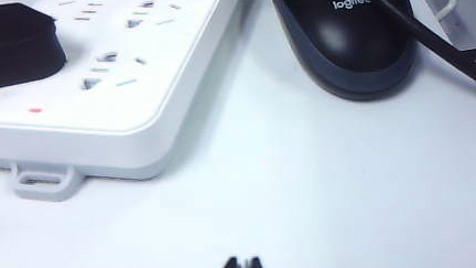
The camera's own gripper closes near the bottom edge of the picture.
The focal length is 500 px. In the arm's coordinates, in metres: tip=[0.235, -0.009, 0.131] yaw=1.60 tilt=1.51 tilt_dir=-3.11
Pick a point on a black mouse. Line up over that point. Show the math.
Black mouse: pixel (345, 23)
Going straight down, the gripper lands: below the image
Offset right in the image ≈ 0.029 m
Offset up in the image ≈ 0.128 m
Image right, in the arm's axes = (cos(yaw), sin(yaw)) = (cos(1.60), sin(1.60)) = (-0.029, 1.000)
Image up, in the arm's axes = (-sin(yaw), cos(yaw)) = (-1.000, -0.029)
Move = offset right × image right + offset up × image up = 0.029 × (-0.029, 1.000) + 0.128 × (-1.000, -0.029) = (-0.129, 0.025) m
Goal = tip + move = (0.235, -0.009) + (-0.129, 0.025) = (0.106, 0.016) m
Distance to move = √((-0.129)² + 0.025²) = 0.131 m
Lined up already (within 0.02 m)? 0.131 ≥ 0.02, so no
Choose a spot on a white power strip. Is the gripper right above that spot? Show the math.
White power strip: pixel (97, 67)
Going straight down, the gripper lands: below the image
Offset right in the image ≈ -0.069 m
Offset up in the image ≈ 0.101 m
Image right, in the arm's axes = (cos(yaw), sin(yaw)) = (cos(1.60), sin(1.60)) = (-0.029, 1.000)
Image up, in the arm's axes = (-sin(yaw), cos(yaw)) = (-1.000, -0.029)
Move = offset right × image right + offset up × image up = -0.069 × (-0.029, 1.000) + 0.101 × (-1.000, -0.029) = (-0.099, -0.072) m
Goal = tip + move = (0.235, -0.009) + (-0.099, -0.072) = (0.136, -0.081) m
Distance to move = √((-0.099)² + (-0.072)²) = 0.122 m
Lined up (within 0.02 m)? 0.122 ≥ 0.02, so no
